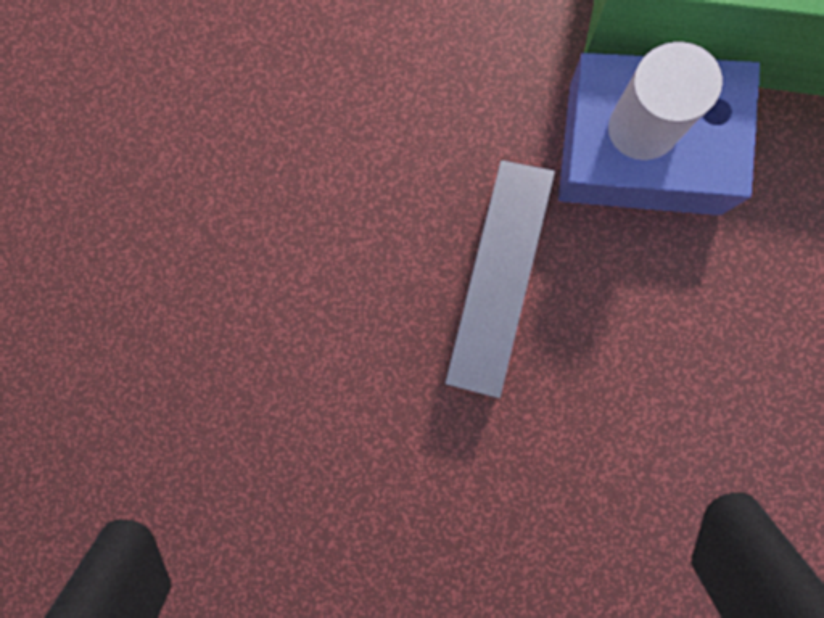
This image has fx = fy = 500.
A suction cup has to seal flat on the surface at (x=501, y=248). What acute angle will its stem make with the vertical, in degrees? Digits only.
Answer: 0
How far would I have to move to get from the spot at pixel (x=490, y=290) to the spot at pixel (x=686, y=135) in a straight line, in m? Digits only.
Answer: 0.11
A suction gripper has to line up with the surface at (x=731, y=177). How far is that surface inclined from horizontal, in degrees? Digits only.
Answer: 0
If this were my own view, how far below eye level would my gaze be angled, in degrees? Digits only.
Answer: 81
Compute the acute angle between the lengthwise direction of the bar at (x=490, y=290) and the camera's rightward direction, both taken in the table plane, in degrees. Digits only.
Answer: 76
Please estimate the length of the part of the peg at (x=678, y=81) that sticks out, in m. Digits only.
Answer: 0.04
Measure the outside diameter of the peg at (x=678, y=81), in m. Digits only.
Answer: 0.03
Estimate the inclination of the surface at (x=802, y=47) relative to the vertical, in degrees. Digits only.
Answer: 0
